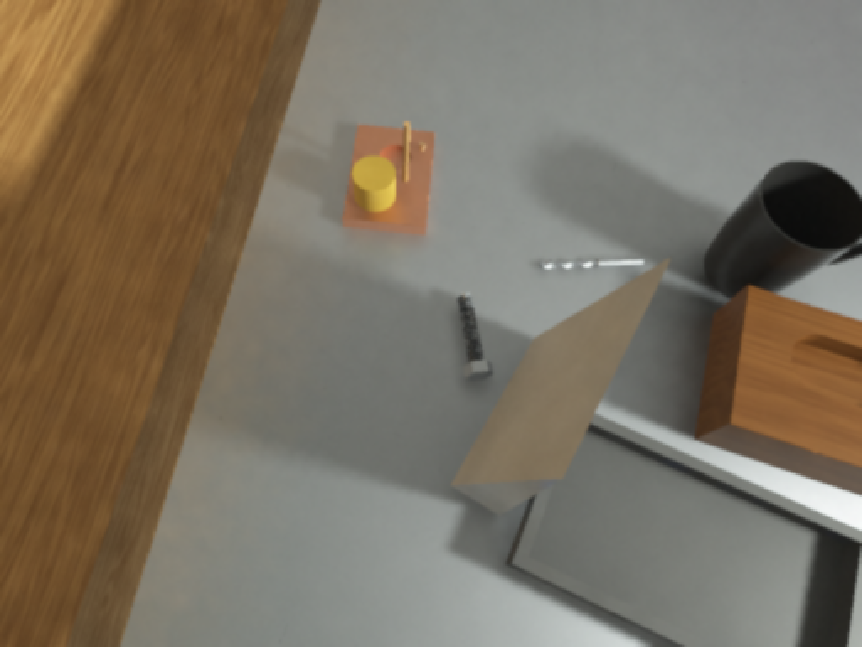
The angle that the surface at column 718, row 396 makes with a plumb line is 0 degrees.
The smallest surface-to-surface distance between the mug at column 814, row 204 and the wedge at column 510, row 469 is 0.129 m.
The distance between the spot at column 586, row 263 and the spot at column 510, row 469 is 0.220 m.
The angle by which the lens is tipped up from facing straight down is 23 degrees.
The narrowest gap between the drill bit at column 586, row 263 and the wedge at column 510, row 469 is 0.061 m.
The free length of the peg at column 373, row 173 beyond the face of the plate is 0.028 m.
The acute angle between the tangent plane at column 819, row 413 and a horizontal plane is 0 degrees.
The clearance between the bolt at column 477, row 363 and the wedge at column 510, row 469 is 0.014 m.
